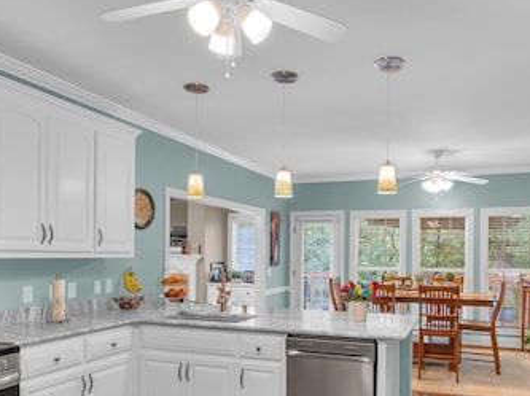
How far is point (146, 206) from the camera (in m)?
4.53
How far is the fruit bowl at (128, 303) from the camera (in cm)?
408.6
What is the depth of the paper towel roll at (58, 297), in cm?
348.0
